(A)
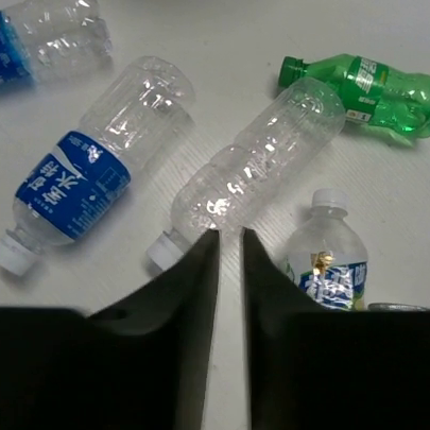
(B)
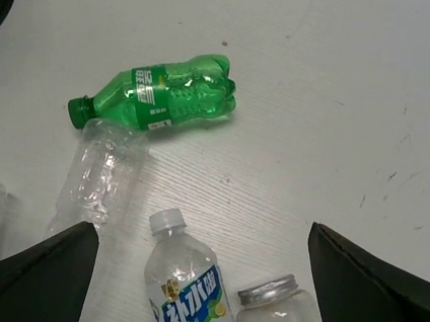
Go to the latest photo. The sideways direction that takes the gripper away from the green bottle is right.
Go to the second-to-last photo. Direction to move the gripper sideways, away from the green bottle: left.
